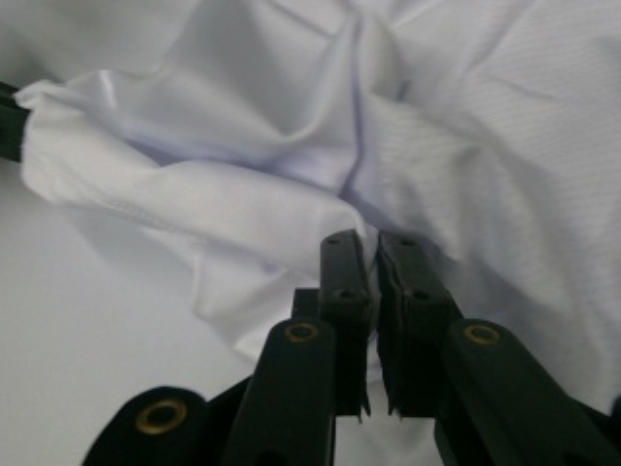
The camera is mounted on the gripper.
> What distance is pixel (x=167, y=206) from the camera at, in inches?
Maybe 4.7 inches.
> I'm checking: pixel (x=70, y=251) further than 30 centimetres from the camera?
No.
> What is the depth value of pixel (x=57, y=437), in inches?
Approximately 6.1 inches.
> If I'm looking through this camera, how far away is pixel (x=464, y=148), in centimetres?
It's roughly 9.8 centimetres from the lens.
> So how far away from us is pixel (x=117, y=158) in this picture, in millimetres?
127 millimetres from the camera.
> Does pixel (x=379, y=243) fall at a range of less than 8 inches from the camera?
Yes.
